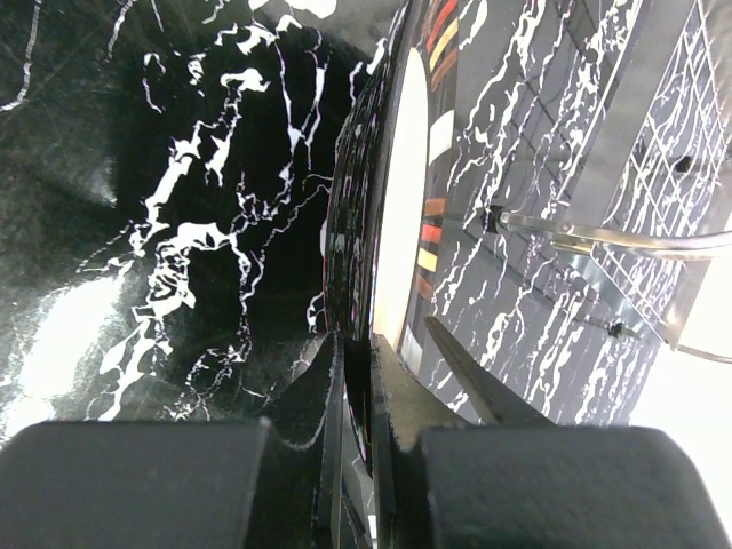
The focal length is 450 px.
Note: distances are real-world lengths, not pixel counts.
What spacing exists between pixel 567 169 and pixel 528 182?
6.8 cm

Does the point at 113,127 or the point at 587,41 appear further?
the point at 587,41

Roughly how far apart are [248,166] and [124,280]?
7.9cm

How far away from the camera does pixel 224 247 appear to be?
225 mm

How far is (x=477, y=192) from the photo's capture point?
13.59 inches

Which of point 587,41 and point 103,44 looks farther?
point 587,41

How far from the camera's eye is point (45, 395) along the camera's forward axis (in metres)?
0.189

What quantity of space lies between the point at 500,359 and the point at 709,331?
23.33 inches

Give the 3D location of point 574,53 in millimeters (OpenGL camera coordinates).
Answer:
(180, 196, -384)

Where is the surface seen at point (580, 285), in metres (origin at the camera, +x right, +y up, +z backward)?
(0.247, -0.008, -0.515)

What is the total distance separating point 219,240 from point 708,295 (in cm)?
90.7

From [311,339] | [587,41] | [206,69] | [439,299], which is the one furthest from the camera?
[587,41]

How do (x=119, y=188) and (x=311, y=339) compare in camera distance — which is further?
(x=311, y=339)

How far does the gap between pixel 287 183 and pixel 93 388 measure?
13.5cm

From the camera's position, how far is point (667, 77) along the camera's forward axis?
1.715 feet

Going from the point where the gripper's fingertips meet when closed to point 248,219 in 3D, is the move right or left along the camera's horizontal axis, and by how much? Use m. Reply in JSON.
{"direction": "left", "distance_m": 0.059}

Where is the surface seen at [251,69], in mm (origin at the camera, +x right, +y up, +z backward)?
(-55, 99, -210)

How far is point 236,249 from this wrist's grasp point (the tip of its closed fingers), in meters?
0.108

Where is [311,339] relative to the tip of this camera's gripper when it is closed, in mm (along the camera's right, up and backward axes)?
(-33, -18, -127)

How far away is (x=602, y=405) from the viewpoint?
0.681m

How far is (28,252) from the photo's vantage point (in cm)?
17.2

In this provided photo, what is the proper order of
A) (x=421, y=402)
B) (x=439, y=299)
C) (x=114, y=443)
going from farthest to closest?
(x=439, y=299) → (x=421, y=402) → (x=114, y=443)

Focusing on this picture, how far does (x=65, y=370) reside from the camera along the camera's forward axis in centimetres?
19.2

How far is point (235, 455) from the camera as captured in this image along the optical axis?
40mm

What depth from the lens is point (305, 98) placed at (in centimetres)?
23.2

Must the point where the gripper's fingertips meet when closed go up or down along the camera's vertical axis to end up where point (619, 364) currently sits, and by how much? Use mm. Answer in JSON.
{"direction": "down", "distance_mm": 112}

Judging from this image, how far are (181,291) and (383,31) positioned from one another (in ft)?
0.595
